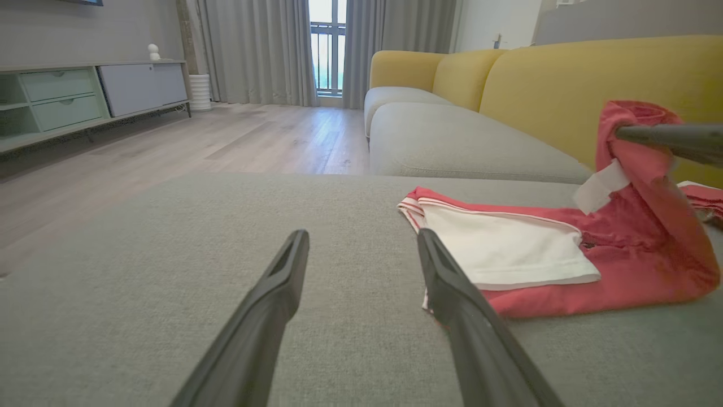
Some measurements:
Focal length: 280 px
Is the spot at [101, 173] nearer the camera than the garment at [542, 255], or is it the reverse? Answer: the garment at [542, 255]
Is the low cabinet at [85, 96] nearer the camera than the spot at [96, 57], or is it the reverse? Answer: the low cabinet at [85, 96]
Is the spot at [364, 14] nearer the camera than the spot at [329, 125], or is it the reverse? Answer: the spot at [329, 125]
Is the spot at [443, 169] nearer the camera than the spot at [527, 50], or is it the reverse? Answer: the spot at [443, 169]
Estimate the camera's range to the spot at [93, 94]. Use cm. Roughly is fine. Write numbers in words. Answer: one hundred fifty-eight centimetres
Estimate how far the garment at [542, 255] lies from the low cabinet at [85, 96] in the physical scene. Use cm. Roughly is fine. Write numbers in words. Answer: two hundred thirty-three centimetres
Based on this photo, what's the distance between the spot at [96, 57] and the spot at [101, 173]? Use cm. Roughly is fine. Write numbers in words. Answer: one hundred twenty-four centimetres
